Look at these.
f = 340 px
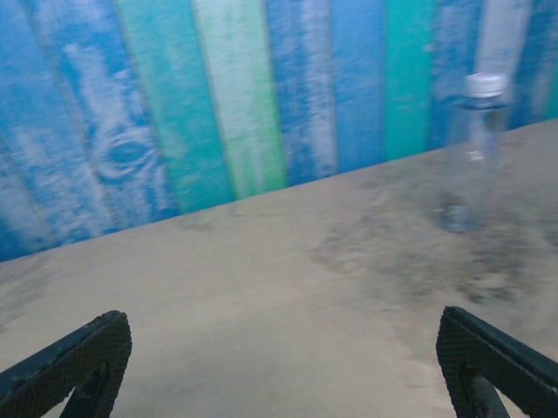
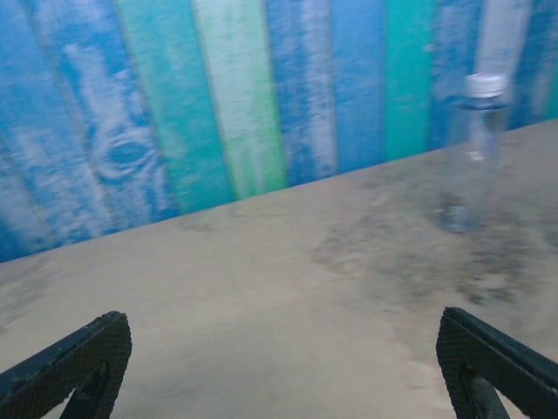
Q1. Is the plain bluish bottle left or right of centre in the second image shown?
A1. right

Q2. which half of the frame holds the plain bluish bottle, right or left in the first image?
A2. right

